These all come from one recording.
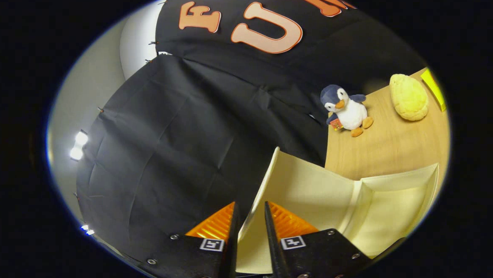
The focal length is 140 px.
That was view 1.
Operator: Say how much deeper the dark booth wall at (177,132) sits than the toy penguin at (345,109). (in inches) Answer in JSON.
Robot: {"estimate_in": 13.5}
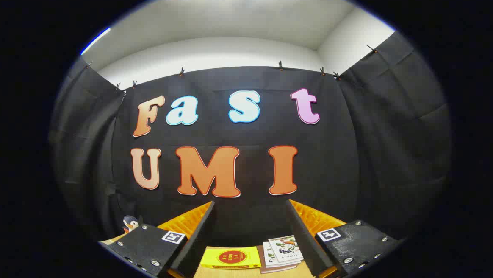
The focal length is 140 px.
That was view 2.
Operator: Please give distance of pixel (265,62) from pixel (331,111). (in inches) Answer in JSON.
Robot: {"estimate_in": 33.0}
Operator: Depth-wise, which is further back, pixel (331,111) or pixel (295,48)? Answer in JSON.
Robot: {"estimate": "pixel (295,48)"}
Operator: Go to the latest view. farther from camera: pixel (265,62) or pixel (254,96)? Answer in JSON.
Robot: {"estimate": "pixel (265,62)"}
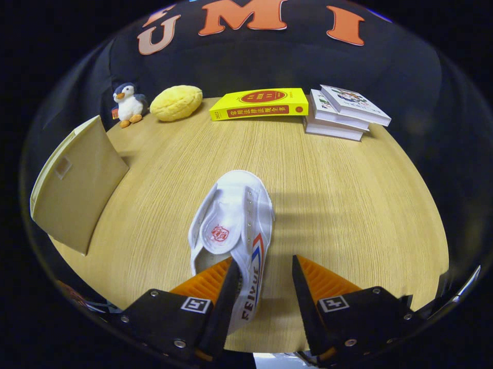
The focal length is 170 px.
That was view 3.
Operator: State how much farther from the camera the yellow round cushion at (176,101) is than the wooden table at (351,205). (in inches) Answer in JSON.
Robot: {"estimate_in": 6.6}
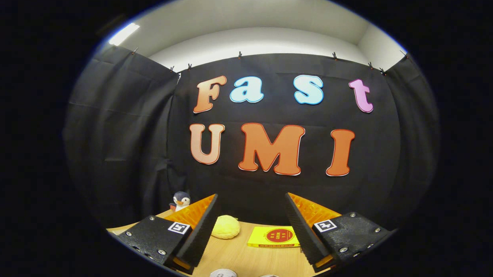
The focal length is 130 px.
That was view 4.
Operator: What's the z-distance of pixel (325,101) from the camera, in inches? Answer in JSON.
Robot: {"estimate_in": 25.8}
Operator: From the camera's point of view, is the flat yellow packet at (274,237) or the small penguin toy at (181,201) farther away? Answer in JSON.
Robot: {"estimate": "small penguin toy"}
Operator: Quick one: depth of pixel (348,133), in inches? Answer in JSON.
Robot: {"estimate_in": 23.2}
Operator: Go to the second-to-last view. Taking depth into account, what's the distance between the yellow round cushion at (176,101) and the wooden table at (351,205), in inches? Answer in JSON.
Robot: {"estimate_in": 20.5}
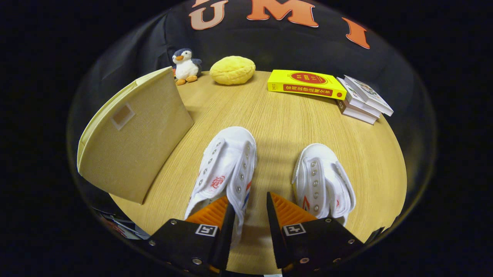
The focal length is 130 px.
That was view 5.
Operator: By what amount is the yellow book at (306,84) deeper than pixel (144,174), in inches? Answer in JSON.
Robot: {"estimate_in": 6.0}
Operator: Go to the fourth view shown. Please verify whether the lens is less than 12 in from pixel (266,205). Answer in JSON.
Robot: {"estimate": false}
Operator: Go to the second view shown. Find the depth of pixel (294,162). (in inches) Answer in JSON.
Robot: {"estimate_in": 28.3}
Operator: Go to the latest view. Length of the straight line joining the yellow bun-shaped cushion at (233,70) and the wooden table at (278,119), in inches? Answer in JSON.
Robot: {"estimate_in": 9.8}
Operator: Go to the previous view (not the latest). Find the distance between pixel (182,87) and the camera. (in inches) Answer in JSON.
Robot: {"estimate_in": 41.9}
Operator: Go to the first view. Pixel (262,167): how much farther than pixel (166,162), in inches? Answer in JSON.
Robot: {"estimate_in": 5.4}
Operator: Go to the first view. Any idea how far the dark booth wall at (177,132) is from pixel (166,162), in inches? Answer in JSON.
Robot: {"estimate_in": 7.9}
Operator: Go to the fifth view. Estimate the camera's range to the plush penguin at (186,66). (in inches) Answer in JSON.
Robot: {"estimate_in": 16.2}
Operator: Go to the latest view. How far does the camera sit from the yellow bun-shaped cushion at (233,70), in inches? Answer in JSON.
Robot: {"estimate_in": 13.7}
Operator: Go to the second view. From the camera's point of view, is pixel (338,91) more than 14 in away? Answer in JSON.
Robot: {"estimate": true}
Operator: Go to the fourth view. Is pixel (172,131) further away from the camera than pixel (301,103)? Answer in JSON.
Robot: {"estimate": true}
